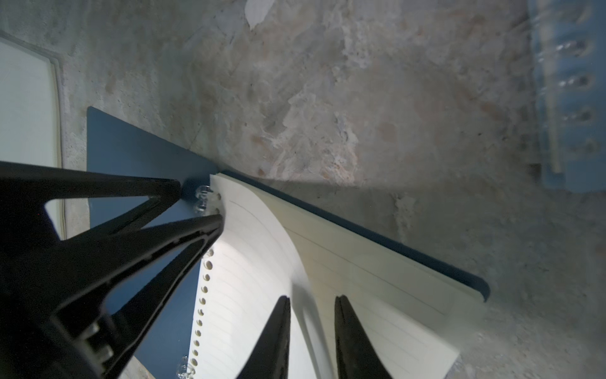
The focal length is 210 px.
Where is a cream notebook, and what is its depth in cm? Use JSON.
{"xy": [413, 319], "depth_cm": 10.6}
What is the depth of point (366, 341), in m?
0.069
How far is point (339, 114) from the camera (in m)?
0.104
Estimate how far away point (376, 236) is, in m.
0.106
